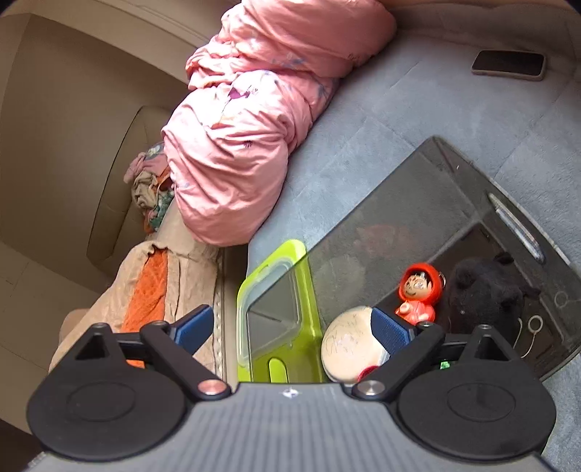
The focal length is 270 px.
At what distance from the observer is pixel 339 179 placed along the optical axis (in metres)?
0.53

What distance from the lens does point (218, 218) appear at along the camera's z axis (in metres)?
0.67

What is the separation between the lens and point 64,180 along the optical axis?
66.83 inches

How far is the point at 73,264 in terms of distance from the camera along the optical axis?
231.1 cm

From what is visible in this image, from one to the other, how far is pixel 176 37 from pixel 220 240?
125.3cm

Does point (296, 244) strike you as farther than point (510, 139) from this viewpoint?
Yes

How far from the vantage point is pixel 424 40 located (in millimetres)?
447

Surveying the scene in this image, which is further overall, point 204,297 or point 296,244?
point 204,297

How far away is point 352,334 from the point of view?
309 mm

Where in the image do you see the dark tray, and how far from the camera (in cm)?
[453, 218], 29.4 cm

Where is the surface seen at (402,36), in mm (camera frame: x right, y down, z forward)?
(295, -576, 520)

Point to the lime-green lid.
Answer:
(279, 312)

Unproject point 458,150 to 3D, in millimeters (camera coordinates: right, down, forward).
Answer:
(229, -138, 310)

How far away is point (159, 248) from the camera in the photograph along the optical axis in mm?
935

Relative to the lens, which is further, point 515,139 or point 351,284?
point 351,284

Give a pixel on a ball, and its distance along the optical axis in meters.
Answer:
(349,348), 0.302 meters

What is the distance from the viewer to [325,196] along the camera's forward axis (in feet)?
1.78

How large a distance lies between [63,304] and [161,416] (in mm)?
3354

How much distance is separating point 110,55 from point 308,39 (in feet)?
5.45

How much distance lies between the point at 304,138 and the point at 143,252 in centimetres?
69.5
